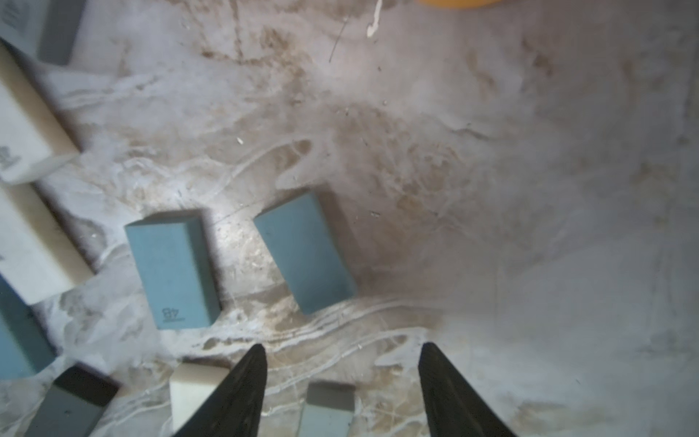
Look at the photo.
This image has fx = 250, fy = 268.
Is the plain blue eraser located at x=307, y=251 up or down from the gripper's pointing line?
up
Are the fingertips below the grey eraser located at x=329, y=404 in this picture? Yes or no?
no
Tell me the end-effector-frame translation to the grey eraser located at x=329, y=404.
left 0.8 cm / down 4.1 cm / forward 0.6 cm
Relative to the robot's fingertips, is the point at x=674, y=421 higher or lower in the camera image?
lower
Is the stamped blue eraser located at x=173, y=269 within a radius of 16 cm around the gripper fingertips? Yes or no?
yes
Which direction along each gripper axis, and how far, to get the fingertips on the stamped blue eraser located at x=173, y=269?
left 6.8 cm / up 2.8 cm / forward 1.4 cm
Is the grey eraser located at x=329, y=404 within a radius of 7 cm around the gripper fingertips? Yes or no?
yes
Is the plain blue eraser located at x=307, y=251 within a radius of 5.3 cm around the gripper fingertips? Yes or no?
yes
